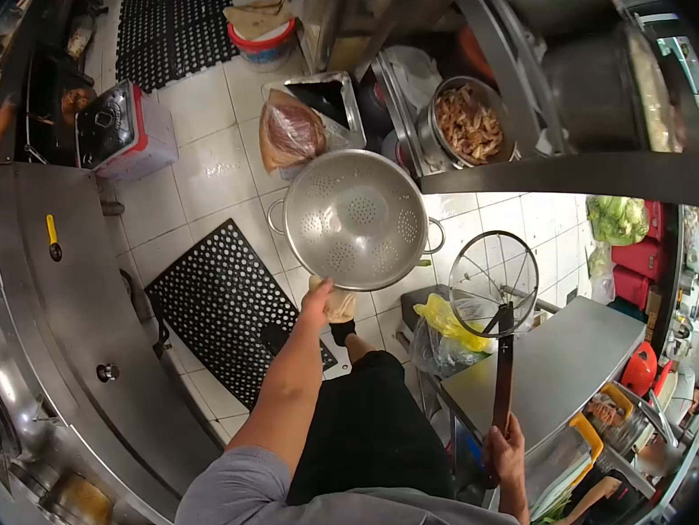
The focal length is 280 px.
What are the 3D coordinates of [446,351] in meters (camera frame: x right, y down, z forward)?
(0.289, 0.261, 0.750)

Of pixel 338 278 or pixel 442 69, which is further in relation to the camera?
pixel 338 278

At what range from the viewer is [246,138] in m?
0.874

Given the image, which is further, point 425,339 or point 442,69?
point 425,339

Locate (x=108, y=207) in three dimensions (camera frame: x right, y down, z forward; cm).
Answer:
(-92.9, -21.7, 74.4)

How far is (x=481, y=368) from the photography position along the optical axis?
0.749 meters

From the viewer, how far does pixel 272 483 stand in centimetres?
20.5

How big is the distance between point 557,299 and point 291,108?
1732 mm

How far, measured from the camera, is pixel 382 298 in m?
1.116

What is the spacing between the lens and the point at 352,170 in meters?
0.647

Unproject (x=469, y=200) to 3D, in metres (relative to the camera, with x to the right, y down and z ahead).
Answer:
(0.543, -0.278, 1.131)

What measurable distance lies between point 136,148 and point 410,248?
2.535ft

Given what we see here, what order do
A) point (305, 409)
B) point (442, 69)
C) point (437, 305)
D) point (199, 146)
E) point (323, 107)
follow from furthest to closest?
point (199, 146) → point (437, 305) → point (323, 107) → point (442, 69) → point (305, 409)

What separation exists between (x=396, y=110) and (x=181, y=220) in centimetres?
84.9

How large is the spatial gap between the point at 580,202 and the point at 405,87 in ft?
4.922

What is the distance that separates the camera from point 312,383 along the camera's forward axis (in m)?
0.398

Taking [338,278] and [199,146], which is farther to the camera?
[199,146]

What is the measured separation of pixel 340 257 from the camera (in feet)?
2.363

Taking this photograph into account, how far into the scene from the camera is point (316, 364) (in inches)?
17.88

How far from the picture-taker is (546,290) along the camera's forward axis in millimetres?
1324

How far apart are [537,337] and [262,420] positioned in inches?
33.12

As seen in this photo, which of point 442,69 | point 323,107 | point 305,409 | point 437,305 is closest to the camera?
point 305,409

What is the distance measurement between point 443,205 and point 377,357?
75.7 centimetres
